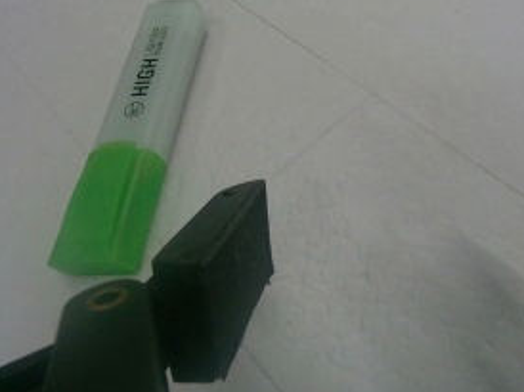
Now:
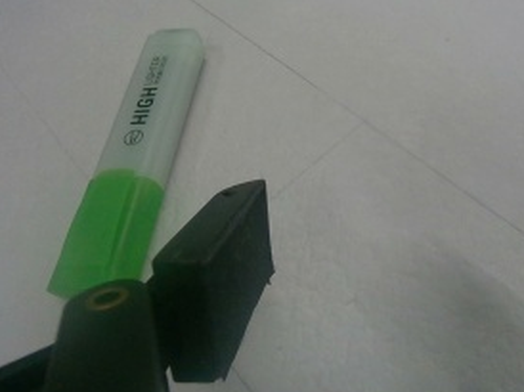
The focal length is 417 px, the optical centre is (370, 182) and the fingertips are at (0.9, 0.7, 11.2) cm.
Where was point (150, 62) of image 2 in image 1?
[150, 33]
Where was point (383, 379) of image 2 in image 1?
[396, 354]
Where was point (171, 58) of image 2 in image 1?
[171, 29]
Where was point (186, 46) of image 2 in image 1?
[187, 17]
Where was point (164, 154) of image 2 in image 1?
[166, 127]
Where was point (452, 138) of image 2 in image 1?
[463, 111]
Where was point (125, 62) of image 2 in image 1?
[123, 34]
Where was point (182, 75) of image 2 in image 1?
[183, 46]
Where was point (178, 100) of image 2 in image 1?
[180, 71]
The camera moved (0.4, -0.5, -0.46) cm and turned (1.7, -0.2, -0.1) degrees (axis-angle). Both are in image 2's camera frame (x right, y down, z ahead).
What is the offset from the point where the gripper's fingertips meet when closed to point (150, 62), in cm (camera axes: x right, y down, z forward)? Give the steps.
In image 1: (150, 33)
Lens distortion: small
Corrected for the turn = (150, 33) rotated by (-1.7, 0.2, 0.1) degrees = (154, 47)
Disparity in y = 47 - 62 = -15 px
Pixels from centre = 47 - 182 = -135 px
Depth = (focal length * move down - pixels from centre * move ahead) / disparity = (417 * (-0.5) - (-135) * (-0.46)) / (-15) = (-208.5 - 62.1) / (-15) = -270.6 / (-15) = 18.0 cm
Right of the camera ≈ -9.6 cm
Down from the camera ≈ -5.3 cm
From the fingertips = (right, down, depth) - fingertips = (-9.6, -5.3, 18.0) - (0.9, 0.7, 11.2) = (-10.5, -6.0, 6.8) cm
Between the fingers? no
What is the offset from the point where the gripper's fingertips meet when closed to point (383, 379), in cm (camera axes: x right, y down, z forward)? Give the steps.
In image 1: (396, 354)
Lens distortion: small
Corrected for the turn = (396, 354) rotated by (-1.7, 0.2, 0.1) degrees = (397, 369)
Disparity in x = 397 - 383 = 14 px
Pixels from centre = 397 - 370 = 27 px
Depth = (focal length * move right - pixels from centre * move ahead) / disparity = (417 * 0.4 - 27 * (-0.46)) / 14 = (166.8 - (-12.42)) / 14 = 179.22 / 14 = 12.8 cm
Right of the camera = (x - centre x) * depth / focal length = (383 - 370) * 12.8 / 417 = 0.4 cm
Down from the camera = (y - centre y) * depth / focal length = (379 - 182) * 12.8 / 417 = 6.0 cm
From the fingertips = (right, down, depth) - fingertips = (0.4, 6.0, 12.8) - (0.9, 0.7, 11.2) = (-0.5, 5.3, 1.6) cm
Between the fingers? no
